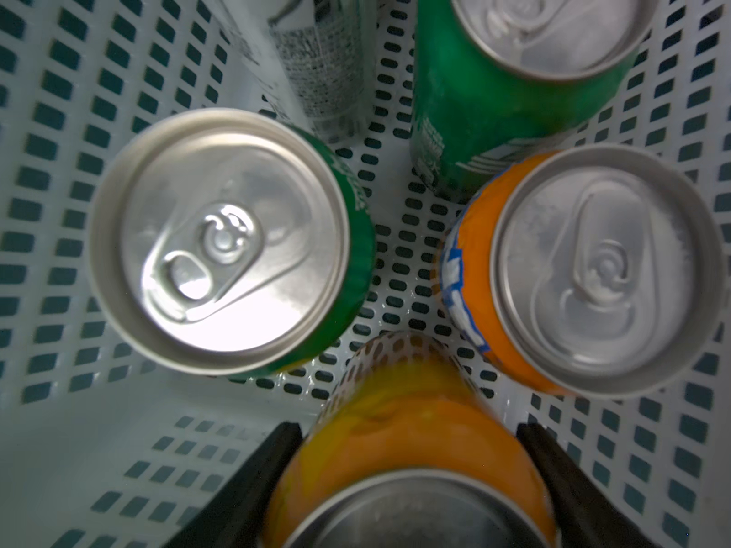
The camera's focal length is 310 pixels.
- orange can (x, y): (410, 427)
